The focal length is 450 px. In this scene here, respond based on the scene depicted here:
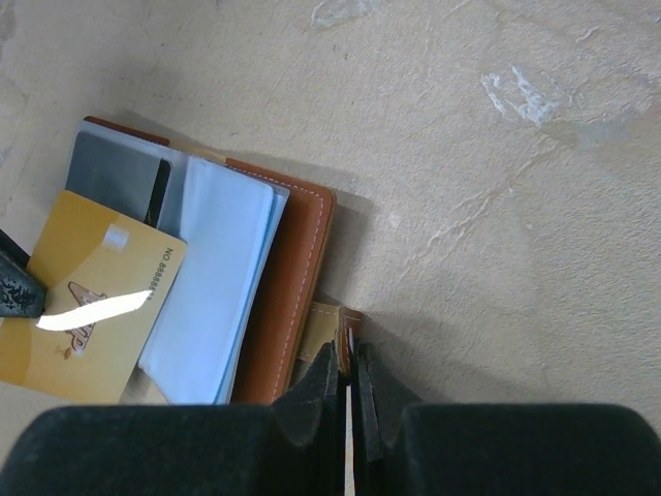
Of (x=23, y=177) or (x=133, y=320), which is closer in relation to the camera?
(x=133, y=320)

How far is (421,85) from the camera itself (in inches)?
5.90

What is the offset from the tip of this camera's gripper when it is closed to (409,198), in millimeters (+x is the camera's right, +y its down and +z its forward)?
(20, -45, 3)

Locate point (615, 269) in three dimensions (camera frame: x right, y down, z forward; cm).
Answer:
(7.9, 0.6, 11.9)

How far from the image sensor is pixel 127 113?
0.744ft

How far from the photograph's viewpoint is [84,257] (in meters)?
0.19

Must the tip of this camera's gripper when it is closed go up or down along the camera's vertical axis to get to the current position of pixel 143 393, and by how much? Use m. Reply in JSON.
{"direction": "down", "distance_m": 0.039}

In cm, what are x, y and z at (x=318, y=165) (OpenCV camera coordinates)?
(-0.4, -3.1, 16.9)

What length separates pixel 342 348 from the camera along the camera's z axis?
12.3 cm

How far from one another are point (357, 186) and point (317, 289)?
4.1cm

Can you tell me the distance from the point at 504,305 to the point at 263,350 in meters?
0.09

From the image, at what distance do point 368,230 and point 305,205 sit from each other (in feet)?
0.08

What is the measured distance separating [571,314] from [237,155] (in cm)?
13.9

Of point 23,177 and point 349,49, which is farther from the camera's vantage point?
point 23,177

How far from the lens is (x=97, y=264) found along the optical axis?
186 mm

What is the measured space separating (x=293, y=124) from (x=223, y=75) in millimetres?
45

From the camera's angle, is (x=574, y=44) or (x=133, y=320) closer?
(x=574, y=44)

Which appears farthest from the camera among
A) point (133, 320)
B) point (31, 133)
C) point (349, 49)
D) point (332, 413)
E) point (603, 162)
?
point (31, 133)

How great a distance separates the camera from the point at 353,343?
12.8 cm

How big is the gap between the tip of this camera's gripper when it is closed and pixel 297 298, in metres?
0.02

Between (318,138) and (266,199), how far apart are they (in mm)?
34

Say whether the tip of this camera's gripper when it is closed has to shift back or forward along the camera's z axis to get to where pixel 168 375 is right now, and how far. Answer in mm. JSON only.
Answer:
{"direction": "forward", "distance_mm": 34}

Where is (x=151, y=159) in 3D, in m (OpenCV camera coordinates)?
(-0.073, -0.036, 0.188)

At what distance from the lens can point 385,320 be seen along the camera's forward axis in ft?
0.50

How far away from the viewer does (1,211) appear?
28.3cm

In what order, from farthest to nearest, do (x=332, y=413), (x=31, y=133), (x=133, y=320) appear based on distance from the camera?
(x=31, y=133)
(x=133, y=320)
(x=332, y=413)

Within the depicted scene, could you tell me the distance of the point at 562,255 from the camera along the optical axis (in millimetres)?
126
